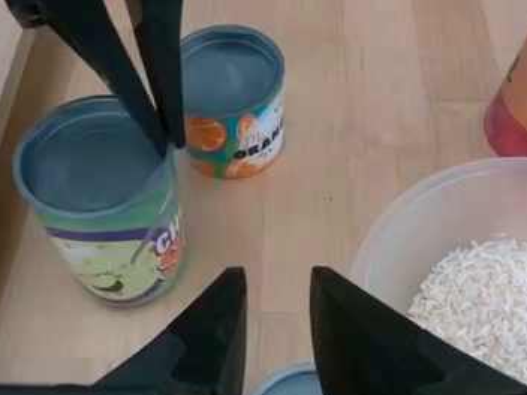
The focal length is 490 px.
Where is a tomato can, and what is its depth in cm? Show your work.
Pixel: (234, 66)
Edge pixels: (232, 26), (232, 178)
Size in the image = 178 - 26 = 152 px
True size ≈ 8.4 cm
Depth = focal length × true size / size in the image = 490 × 8.4 / 152 = 27.1 cm
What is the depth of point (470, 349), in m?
0.218
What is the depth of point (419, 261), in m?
0.230
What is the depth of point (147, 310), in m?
0.251
